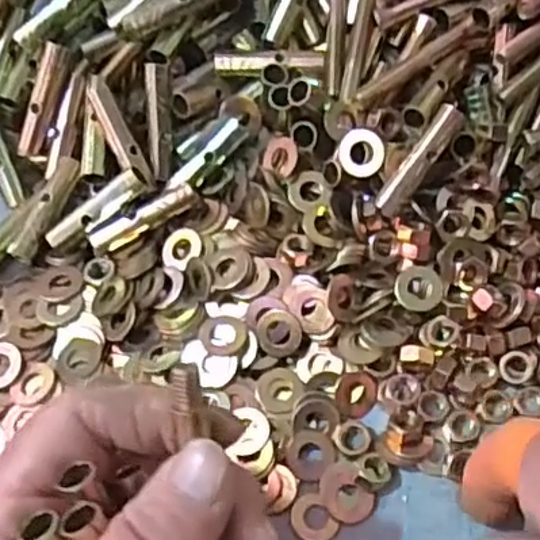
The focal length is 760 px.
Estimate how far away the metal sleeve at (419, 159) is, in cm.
26.5
